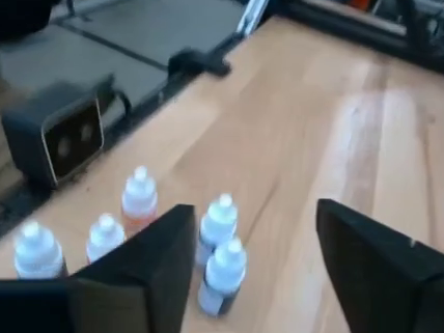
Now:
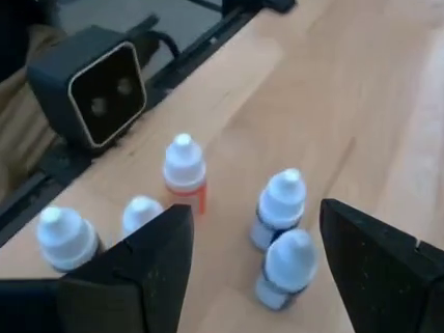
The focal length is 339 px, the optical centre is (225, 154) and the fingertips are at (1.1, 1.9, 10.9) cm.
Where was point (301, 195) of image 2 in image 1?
[234, 216]
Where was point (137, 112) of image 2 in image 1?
[93, 154]
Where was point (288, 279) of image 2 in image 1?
[227, 284]
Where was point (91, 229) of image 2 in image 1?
[60, 248]
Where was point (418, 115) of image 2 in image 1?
[326, 162]
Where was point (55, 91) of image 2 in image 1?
[28, 133]
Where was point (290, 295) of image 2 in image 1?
[226, 300]
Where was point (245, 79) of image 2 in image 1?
[188, 129]
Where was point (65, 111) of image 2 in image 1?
[34, 151]
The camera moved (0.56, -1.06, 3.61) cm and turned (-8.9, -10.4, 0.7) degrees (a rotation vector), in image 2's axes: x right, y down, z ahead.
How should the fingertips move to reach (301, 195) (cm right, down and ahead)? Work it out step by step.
Match in image 1: (234, 216)
Lens distortion: small
Without the rotation = (234, 216) rotated by (8.9, 10.4, -0.7) degrees = (296, 163)
Disparity in y = 163 − 195 = -32 px
Pixels from centre = 163 − 154 = 9 px
Depth = (focal length × move down − pixels from centre × move ahead) ÷ disparity = (339 × (-1.06) − 9 × 3.61) ÷ (-32) = (-359.34 − 32.49) ÷ (-32) = -391.83 ÷ (-32) = 12.2 cm
Right of the camera = (x − centre x) × depth ÷ focal length = (301 − 225) × 12.2 ÷ 339 = 2.7 cm
Down from the camera = (y − centre y) × depth ÷ focal length = (195 − 154) × 12.2 ÷ 339 = 1.5 cm
From the fingertips = (right, down, depth) − fingertips = (2.7, 1.5, 12.2) − (1.1, 1.9, 10.9) = (1.6, -0.4, 1.3) cm
Is that point where the fingertips would close? maybe
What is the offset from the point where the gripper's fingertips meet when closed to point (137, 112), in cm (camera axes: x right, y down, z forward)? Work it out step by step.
Match in image 1: (93, 154)
Lens distortion: small
Without the rotation = (93, 154) rotated by (8.9, 10.4, -0.7) degrees = (159, 103)
Disparity in x = 159 − 137 = 22 px
Pixels from centre = 159 − 225 = -66 px
Depth = (focal length × move right − pixels from centre × move ahead) ÷ disparity = (339 × 0.56 − (-66) × 3.61) ÷ 22 = (189.84 − (-238.26)) ÷ 22 = 428.1 ÷ 22 = 19.5 cm
Right of the camera = (x − centre x) × depth ÷ focal length = (137 − 225) × 19.5 ÷ 339 = -5.1 cm
Down from the camera = (y − centre y) × depth ÷ focal length = (112 − 154) × 19.5 ÷ 339 = -2.4 cm
From the fingertips = (right, down, depth) − fingertips = (-5.1, -2.4, 19.5) − (1.1, 1.9, 10.9) = (-6.2, -4.3, 8.6) cm
Is that point where the fingertips would close? no
